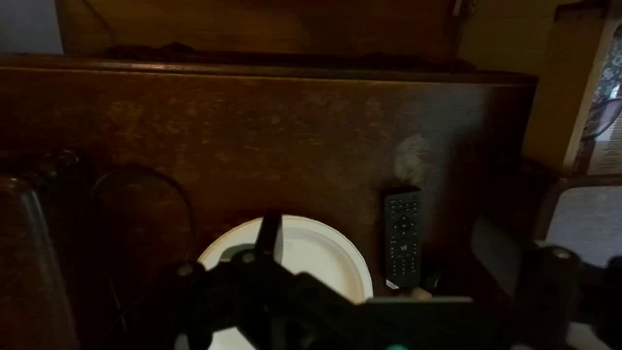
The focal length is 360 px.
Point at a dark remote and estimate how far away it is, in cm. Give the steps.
Position in the image: (402, 244)
Edge pixels: (385, 239), (419, 239)
Size in pixels = 419 - 385 = 34 px
Actual size ~ 4.7 cm
Depth = focal length * actual size / size in pixels = 360 * 4.7 / 34 = 49.8 cm
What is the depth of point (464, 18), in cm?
126.5
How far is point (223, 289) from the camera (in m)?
0.111
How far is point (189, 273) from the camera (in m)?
0.105
